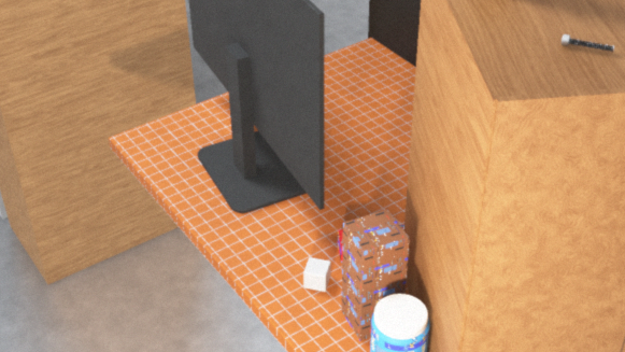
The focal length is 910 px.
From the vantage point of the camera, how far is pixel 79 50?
7.895 feet

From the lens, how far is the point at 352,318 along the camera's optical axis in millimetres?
1454

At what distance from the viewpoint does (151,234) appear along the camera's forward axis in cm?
291.9

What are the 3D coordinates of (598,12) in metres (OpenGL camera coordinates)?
(0.339, 0.194, -1.087)

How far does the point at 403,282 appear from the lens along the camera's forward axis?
1.41 m

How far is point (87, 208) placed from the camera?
270.8 cm

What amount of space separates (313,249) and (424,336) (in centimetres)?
35.4

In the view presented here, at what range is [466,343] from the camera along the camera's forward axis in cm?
118.0

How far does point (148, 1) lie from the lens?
2457 millimetres

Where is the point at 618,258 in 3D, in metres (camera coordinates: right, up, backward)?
(0.368, -0.100, -1.109)

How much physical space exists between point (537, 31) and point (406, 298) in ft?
1.54

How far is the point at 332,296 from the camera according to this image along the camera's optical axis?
59.99 inches

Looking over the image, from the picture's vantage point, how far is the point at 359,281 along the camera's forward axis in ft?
4.51

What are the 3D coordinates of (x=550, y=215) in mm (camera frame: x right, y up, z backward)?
(272, -46, -1052)
